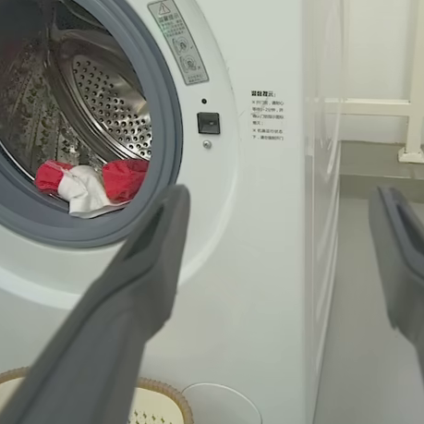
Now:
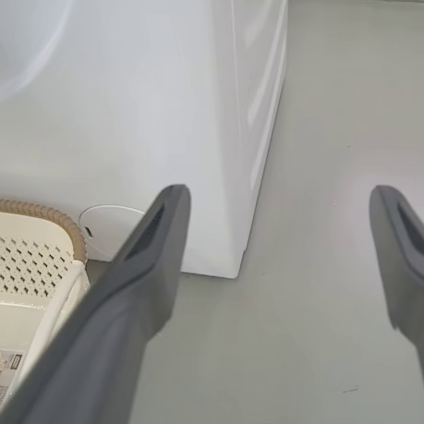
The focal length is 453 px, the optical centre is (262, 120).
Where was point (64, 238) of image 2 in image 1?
[176, 411]
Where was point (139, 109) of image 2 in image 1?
[247, 308]
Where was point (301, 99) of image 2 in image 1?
[352, 294]
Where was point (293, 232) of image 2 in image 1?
[351, 420]
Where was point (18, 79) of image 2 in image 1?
hidden
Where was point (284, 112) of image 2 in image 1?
[337, 306]
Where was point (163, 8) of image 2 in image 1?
[272, 246]
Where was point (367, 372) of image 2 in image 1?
out of view
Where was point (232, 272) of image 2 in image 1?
out of view
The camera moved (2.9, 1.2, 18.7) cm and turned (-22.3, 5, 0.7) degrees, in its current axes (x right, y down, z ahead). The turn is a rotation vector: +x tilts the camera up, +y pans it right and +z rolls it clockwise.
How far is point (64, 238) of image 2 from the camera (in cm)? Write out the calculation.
Same point in image 1: (176, 411)
Lens distortion: too large to triangulate
Depth by eye ~ 40.4 cm
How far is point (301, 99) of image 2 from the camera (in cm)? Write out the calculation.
Same point in image 1: (352, 294)
Lens distortion: small
With the camera's turn undone = (352, 294) rotated by (22.3, -5, -0.7) degrees = (307, 108)
Shift in y = 108 - 99 = 9 px, too small to triangulate
Depth by eye ~ 72.5 cm
